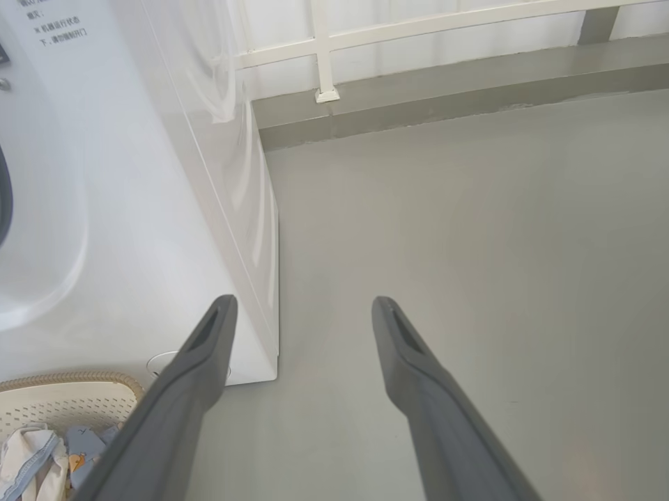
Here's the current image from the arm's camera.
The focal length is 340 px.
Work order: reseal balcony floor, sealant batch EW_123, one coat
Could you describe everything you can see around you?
A white front-loading machine stands on the left, with a woven-look basket of clothes in front of it. The floor is smooth and grey, and it runs back to a raised ledge with a pale railing above. My two grey gripper fingers reach in from the bottom.

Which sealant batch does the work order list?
EW_123

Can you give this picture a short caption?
Laundry corner with a grey floor

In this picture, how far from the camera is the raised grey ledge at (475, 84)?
106.0 centimeters.

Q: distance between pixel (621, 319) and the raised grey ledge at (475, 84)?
78.9 centimeters.

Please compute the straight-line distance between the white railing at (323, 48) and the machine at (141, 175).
94.8 centimeters.

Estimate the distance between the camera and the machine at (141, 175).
24.3 centimeters.

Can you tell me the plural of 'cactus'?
Cacti or cactuses

